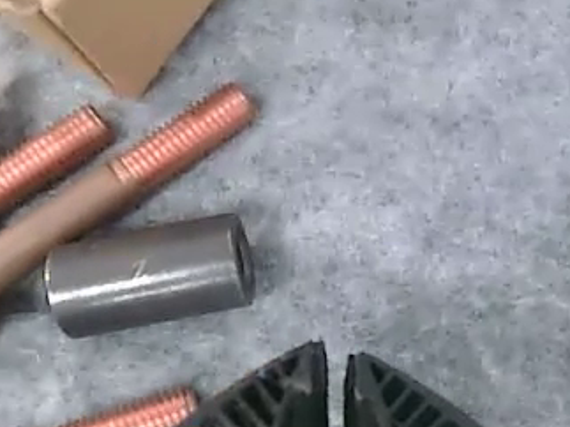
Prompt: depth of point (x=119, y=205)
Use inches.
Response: 6.4 in

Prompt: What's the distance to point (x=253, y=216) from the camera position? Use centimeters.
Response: 16.3 cm

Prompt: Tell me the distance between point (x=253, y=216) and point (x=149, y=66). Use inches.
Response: 1.4 in

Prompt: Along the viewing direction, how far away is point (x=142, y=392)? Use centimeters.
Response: 15.7 cm

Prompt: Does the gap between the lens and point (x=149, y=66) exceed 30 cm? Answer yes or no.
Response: No

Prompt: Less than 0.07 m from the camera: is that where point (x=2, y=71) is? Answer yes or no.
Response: No

